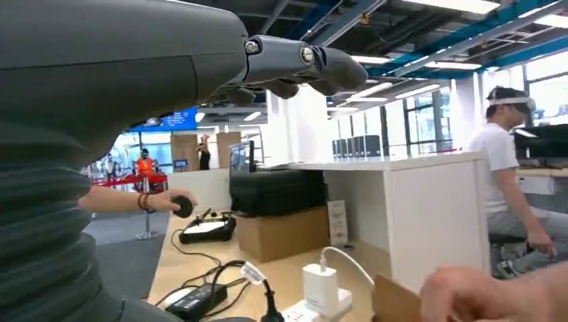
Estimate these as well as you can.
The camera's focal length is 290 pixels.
Operator: the depth at the point at (508, 175)? A rough figure will do.
Robot: About 1544 millimetres
Operator: When you look at this picture and think about how far things are from the camera, which would you say is nearer, the point at (228, 261) or the point at (129, 290)?
Robot: The point at (228, 261)
Operator: I want to know how far the point at (339, 225) is from the camera. A rough figure will do.
Robot: About 845 millimetres
Operator: I need the actual distance from the point at (508, 175) to the point at (129, 290), not the on-screen one. A rough figure will do.
Robot: About 2780 millimetres
Operator: I'd like to know the distance between the point at (339, 225) and the point at (228, 261). A rough figure will do.
Robot: About 332 millimetres
